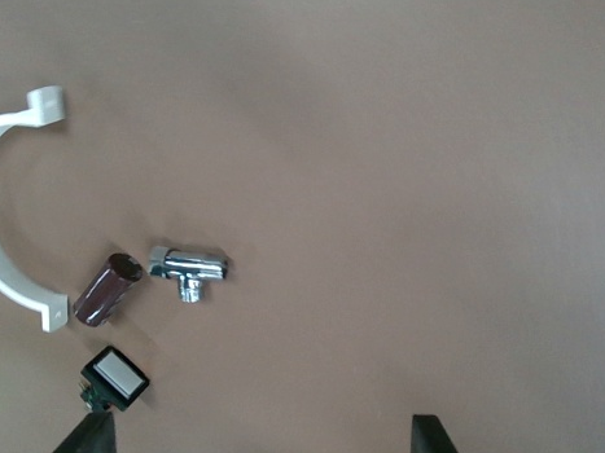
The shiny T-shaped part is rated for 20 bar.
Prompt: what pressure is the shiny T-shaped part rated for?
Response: It's rated for 20 bar.

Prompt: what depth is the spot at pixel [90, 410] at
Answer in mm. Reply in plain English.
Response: The z-distance from the camera to the spot at pixel [90, 410] is 455 mm.

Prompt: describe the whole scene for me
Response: A few small objects sit on the left side of a plain tan surface: a curved white piece, a dark brown cylinder, a shiny chrome T-shaped fitting and a black square part with a pale top. The rest of the surface is empty. Dark gripper tips show at the bottom edge.

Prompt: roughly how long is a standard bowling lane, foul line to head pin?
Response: about 18.3 m (60 ft)

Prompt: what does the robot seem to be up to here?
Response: It looks like the open gripper is above some loose parts, possibly about to pick one up.

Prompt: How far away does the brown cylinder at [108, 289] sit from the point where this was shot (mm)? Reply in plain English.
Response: The camera is separated from the brown cylinder at [108, 289] by 387 mm.

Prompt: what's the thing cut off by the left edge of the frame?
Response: a curved white piece, maybe a handle

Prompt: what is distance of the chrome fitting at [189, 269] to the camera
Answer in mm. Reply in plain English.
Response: Relative to the camera, the chrome fitting at [189, 269] sits at a depth of 372 mm.

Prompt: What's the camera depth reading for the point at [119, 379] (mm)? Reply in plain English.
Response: The depth at the point at [119, 379] is 412 mm.

